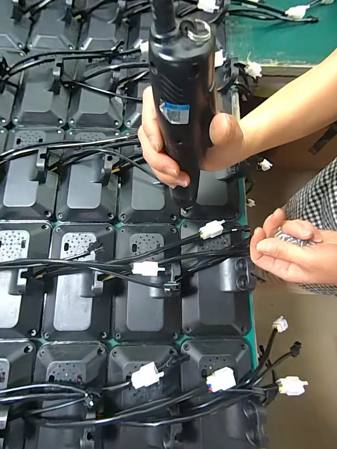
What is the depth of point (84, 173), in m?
0.34
